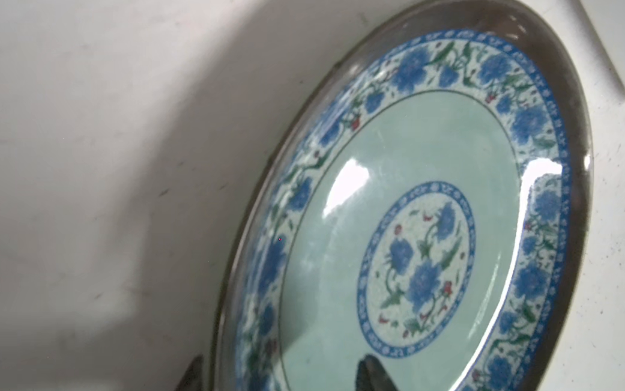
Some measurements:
> Quick check: how far is the spot at pixel (439, 245) from the spot at pixel (372, 261)? Answer in cm. Leave out the unit.
3.0
> Does the spot at pixel (578, 52) appear deeper in the image than the spot at pixel (452, 271)?
yes
> The spot at pixel (80, 226) is how far from the camera? Answer in cm. Leave out the unit.
7.5
> What's the distance to the spot at pixel (372, 261) from the camera position? Answer in cm. Leave out the unit.
12.1
